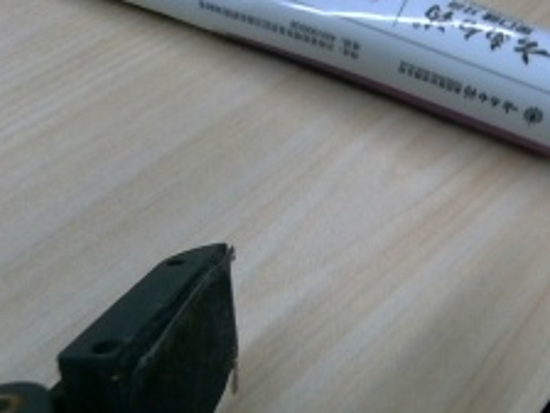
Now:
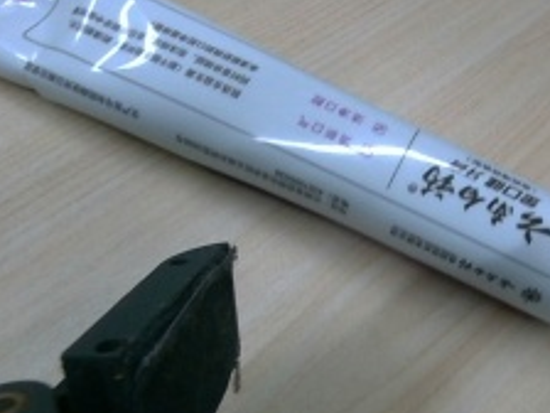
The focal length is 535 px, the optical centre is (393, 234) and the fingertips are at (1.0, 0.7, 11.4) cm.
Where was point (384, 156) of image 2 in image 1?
[388, 0]
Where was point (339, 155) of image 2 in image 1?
[348, 2]
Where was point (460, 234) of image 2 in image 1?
[463, 62]
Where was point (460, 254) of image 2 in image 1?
[464, 81]
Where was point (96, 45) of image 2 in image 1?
out of view
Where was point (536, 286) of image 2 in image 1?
[537, 104]
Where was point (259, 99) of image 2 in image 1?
out of view
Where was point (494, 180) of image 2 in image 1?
[490, 15]
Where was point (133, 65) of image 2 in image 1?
out of view
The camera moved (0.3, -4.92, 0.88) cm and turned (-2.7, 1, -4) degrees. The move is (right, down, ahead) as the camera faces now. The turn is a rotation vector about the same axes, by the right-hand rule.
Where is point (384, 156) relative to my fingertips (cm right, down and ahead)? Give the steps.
Same point in image 1: (388, 0)
Lens distortion: small
With the camera's turn undone = (388, 0) rotated by (2.7, -1, 4) degrees = (396, -31)
Shift in y = -31 - 156 = -187 px
Pixels from centre = -31 - 234 = -265 px
Depth = (focal length × move down - pixels from centre × move ahead) / shift = (535 × (-4.92) - (-265) × 0.88) / (-187) = (-2632.2 - (-233.2)) / (-187) = -2399 / (-187) = 12.8 cm
Right of the camera = (x - centre x) × depth / focal length = (384 - 393) × 12.8 / 535 = -0.2 cm
Down from the camera = (y - centre y) × depth / focal length = (156 - 234) × 12.8 / 535 = -1.9 cm
From the fingertips = (right, down, depth) - fingertips = (-0.2, -1.9, 12.8) - (1.0, 0.7, 11.4) = (-1.2, -2.6, 1.4) cm
Would closing now pinch that exact spot? no
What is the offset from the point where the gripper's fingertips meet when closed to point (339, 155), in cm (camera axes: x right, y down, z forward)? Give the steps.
Same point in image 1: (348, 2)
Lens distortion: small
With the camera's turn undone = (348, 2) rotated by (2.7, -1, 4) degrees = (355, -32)
Shift in y = -32 - 155 = -187 px
Pixels from centre = -32 - 234 = -266 px
Depth = (focal length × move down - pixels from centre × move ahead) / shift = (535 × (-4.92) - (-266) × 0.88) / (-187) = (-2632.2 - (-234.08)) / (-187) = -2398.12 / (-187) = 12.8 cm
Right of the camera = (x - centre x) × depth / focal length = (339 - 393) × 12.8 / 535 = -1.3 cm
Down from the camera = (y - centre y) × depth / focal length = (155 - 234) × 12.8 / 535 = -1.9 cm
From the fingertips = (right, down, depth) - fingertips = (-1.3, -1.9, 12.8) - (1.0, 0.7, 11.4) = (-2.3, -2.6, 1.4) cm
Would closing now pinch that exact spot? no
